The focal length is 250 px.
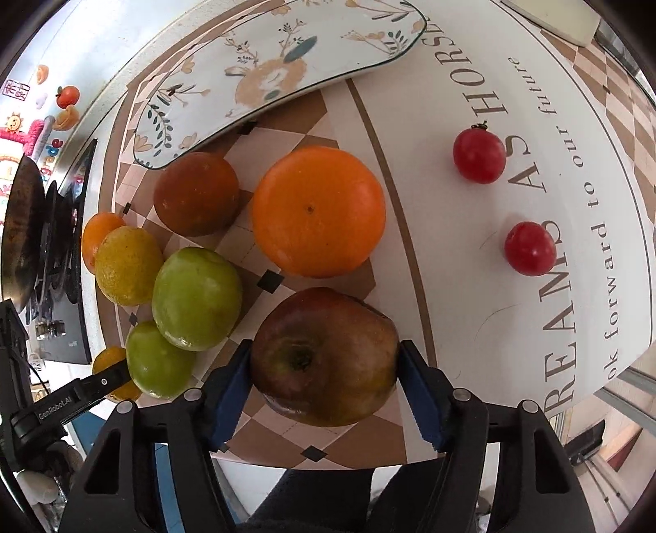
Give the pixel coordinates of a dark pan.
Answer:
(22, 229)

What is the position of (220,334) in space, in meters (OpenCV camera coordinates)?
(-0.059, 0.031, 0.130)

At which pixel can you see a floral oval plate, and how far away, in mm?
[279, 69], 150 mm

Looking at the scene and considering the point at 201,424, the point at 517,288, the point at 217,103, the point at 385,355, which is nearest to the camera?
the point at 201,424

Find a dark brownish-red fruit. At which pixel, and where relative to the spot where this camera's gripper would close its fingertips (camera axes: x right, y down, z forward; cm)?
[195, 192], offset (-7.2, -8.3, -1.1)

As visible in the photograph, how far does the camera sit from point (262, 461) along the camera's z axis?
153 millimetres

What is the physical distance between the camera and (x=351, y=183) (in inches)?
3.93

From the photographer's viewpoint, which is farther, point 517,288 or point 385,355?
point 517,288

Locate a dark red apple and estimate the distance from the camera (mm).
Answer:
(325,356), 84 mm

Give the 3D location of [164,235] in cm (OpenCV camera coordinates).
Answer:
(-13.9, -3.7, 18.3)

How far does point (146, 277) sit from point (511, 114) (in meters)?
0.283

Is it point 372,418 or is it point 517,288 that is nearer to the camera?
point 517,288

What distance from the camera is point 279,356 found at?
8.9 centimetres

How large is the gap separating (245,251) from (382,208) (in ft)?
0.306

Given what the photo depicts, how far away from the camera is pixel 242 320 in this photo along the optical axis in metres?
0.158

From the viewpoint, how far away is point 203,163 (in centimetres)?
12.1

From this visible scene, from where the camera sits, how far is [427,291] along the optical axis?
0.129 meters

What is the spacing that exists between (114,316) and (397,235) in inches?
11.58

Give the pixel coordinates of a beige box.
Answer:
(553, 16)

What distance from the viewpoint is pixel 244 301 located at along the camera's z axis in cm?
15.8

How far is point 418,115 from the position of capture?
0.130m

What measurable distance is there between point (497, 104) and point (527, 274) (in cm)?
12.0
